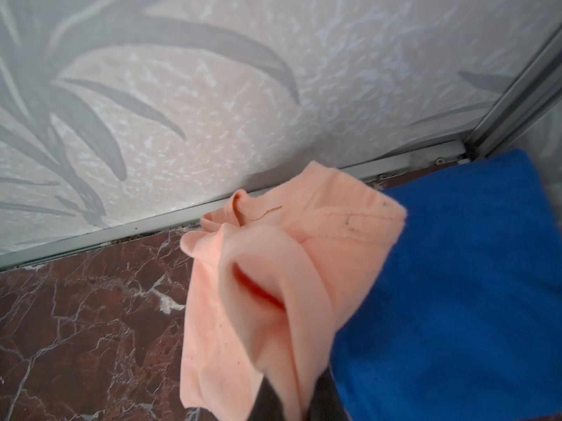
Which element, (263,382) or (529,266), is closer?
(263,382)

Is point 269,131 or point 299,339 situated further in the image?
point 269,131

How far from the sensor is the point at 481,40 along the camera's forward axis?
0.195 m

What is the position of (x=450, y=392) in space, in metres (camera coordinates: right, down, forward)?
(0.165, 0.166, 0.219)

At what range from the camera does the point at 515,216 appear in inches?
8.88

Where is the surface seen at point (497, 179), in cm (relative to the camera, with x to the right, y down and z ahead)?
(22.6, -3.0, 23.3)

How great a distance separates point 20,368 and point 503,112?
0.736 metres

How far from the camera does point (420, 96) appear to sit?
0.811 feet

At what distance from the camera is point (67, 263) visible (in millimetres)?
409

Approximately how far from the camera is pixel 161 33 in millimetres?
167

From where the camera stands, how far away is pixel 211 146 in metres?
0.278

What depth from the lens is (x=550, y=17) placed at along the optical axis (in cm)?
18.2

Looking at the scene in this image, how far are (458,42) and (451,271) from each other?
0.202 metres

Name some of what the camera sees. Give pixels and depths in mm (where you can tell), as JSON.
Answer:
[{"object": "limp peach tee", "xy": [276, 262]}, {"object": "blue tee", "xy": [476, 273], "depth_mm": 232}]

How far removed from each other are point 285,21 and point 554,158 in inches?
12.28

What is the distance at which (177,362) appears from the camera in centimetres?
32.4

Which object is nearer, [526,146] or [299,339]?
[299,339]

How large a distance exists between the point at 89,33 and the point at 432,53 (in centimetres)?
26.1
